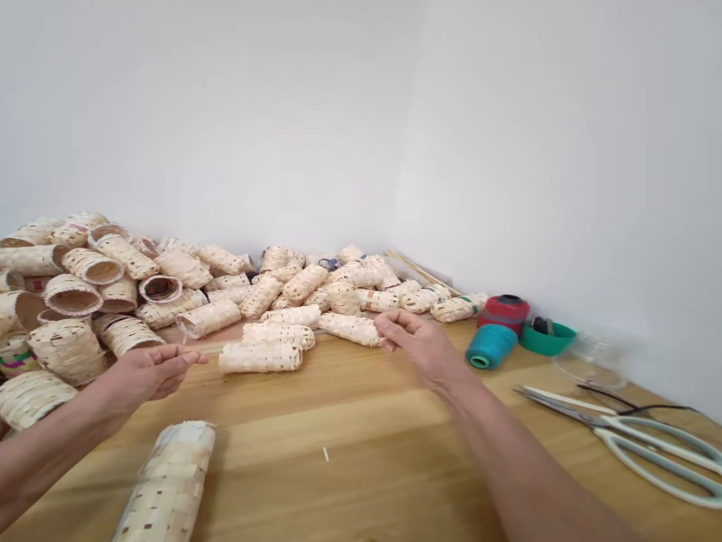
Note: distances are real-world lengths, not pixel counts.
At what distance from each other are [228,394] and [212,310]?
0.198m

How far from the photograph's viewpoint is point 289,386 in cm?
37.3

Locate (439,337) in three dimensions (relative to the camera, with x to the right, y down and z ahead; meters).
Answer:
(0.080, 0.094, 0.322)

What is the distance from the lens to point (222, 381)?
361 millimetres

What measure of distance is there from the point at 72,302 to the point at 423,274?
2.418ft

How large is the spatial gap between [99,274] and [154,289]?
0.365ft

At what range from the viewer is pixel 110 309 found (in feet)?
1.381

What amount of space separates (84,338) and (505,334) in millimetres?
610

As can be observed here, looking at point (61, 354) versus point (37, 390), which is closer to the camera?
point (37, 390)

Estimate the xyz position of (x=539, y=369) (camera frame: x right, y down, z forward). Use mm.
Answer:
(253, 193, 477)

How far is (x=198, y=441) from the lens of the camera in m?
0.233

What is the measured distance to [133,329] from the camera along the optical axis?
36.7cm

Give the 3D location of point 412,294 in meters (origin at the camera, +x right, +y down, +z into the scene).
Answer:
(0.100, 0.066, 0.625)

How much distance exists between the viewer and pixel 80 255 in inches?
14.78

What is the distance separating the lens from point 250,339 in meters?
0.410

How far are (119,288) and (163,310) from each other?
3.49 inches

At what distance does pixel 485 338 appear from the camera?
0.484 meters

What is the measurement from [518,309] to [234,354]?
0.472m

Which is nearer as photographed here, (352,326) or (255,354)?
(255,354)

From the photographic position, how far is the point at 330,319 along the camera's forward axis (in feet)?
1.606
